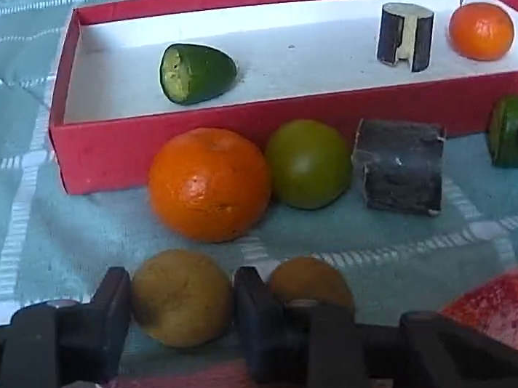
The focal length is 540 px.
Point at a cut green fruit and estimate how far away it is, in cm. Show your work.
Position in the image: (195, 73)
Endpoints: (158, 74), (238, 74)
Size in the image = 238 - 158 = 80 px
True size ≈ 4.4 cm
Depth = focal length · true size / size in the image = 540 · 4.4 / 80 = 29.7 cm
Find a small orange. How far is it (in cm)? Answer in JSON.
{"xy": [481, 31], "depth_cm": 29.9}
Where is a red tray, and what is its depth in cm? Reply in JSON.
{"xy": [115, 156], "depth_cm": 22.0}
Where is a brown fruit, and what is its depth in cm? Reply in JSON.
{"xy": [181, 297], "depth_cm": 13.8}
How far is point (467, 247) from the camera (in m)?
0.173
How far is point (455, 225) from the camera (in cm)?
18.5
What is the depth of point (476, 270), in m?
0.163
